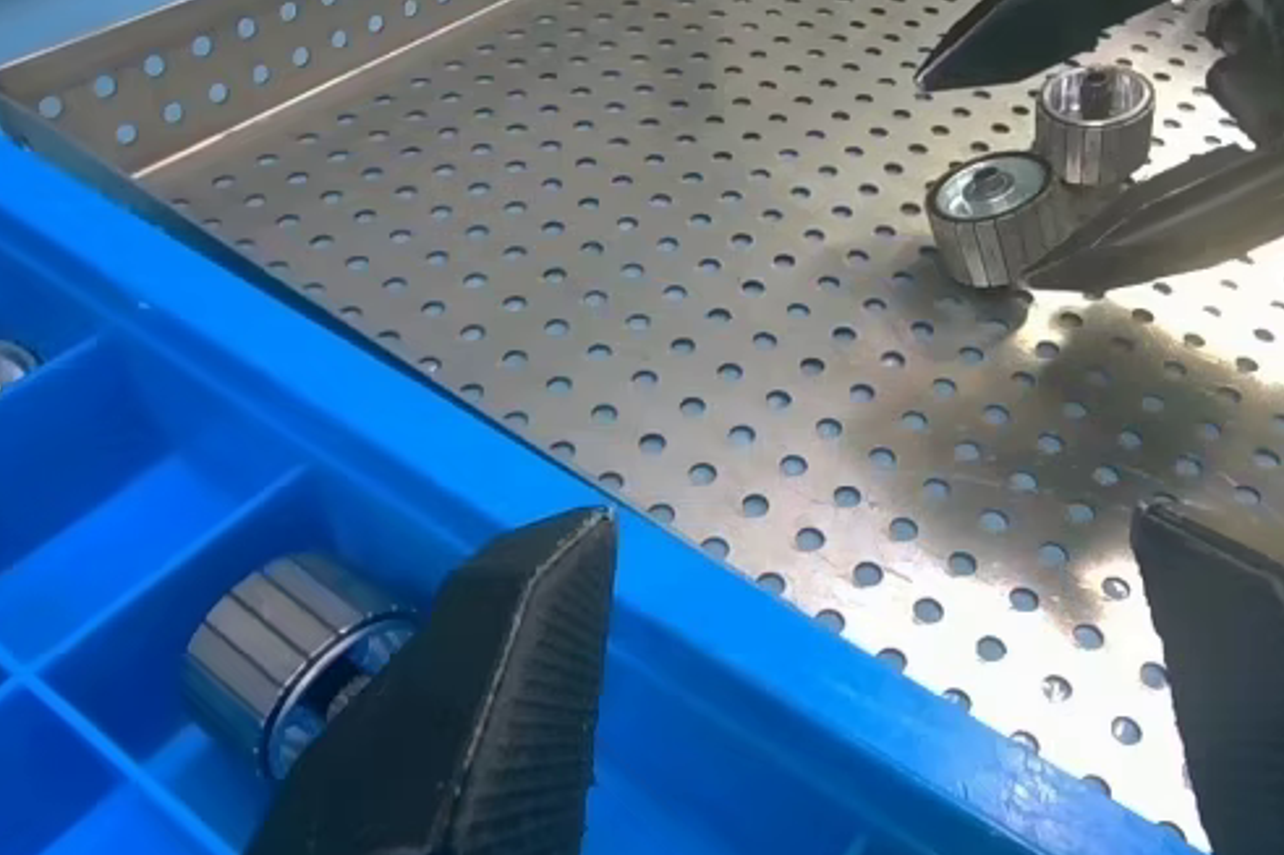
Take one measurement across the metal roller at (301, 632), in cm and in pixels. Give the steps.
Real span: about 3.1 cm
Edges: (210, 733), (354, 574)
Span in pixels = sqrt((354 - 210)^2 + (733 - 574)^2) = 215 px
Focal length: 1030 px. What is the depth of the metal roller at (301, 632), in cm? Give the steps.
Distance = focal length * real span / span in pixels = 1030 * 3.1 / 215 = 14.9 cm
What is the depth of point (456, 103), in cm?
34.8
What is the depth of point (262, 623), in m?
0.16
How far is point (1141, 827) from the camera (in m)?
0.12
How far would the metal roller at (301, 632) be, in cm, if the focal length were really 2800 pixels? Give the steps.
Distance = focal length * real span / span in pixels = 2800 * 3.1 / 215 = 40.4 cm
